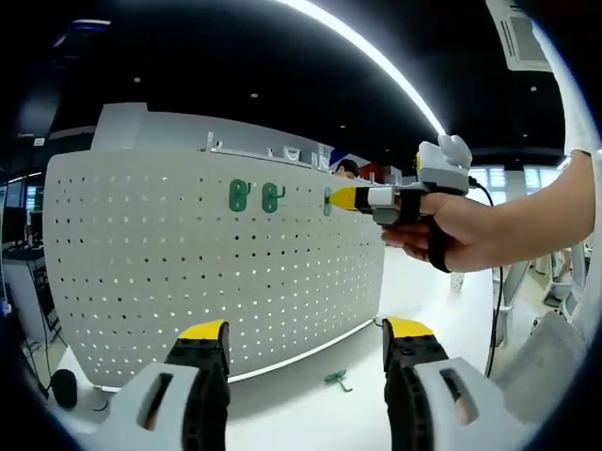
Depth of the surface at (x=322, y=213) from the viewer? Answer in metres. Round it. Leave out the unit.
0.36
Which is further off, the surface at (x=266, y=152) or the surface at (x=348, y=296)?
surface at (x=266, y=152)
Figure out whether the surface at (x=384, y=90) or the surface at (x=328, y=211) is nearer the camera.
surface at (x=328, y=211)
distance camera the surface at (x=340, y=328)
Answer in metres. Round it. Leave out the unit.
0.42
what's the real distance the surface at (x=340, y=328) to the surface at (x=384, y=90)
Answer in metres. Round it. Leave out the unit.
2.89
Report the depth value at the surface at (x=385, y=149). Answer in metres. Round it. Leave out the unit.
3.83
